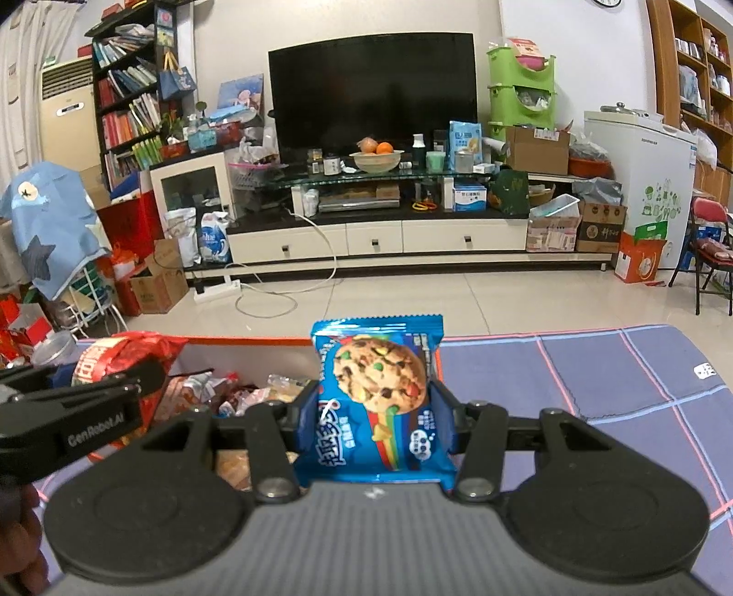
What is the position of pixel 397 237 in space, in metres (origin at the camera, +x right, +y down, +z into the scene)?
(0.079, -0.290, 1.470)

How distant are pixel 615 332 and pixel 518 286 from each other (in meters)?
1.028

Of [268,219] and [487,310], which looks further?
[268,219]

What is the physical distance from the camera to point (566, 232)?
55.39 inches

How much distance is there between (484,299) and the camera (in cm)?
136.1

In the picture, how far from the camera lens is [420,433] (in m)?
0.115

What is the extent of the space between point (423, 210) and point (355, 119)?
589mm

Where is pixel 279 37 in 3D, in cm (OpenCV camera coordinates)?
(-60.6, -162.3, 153.8)

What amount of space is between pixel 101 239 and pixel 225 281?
0.684m

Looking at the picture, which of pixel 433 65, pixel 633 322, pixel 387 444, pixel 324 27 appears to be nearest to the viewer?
pixel 387 444

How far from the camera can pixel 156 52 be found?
4.132 feet

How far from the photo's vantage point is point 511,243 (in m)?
1.460

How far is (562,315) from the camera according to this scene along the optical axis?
1227mm

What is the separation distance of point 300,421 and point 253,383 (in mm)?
275

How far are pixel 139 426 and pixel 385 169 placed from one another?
1.479 meters

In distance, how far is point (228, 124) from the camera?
1498mm

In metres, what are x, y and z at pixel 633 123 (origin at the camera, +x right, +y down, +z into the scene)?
(1.237, -0.880, 1.130)

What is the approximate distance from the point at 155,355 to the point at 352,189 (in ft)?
4.854

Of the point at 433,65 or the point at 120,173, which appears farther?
the point at 120,173

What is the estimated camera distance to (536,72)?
1.343 meters

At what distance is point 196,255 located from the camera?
158.1 cm

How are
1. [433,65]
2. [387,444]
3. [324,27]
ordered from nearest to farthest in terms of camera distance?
[387,444] → [433,65] → [324,27]

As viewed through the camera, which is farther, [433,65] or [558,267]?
[558,267]
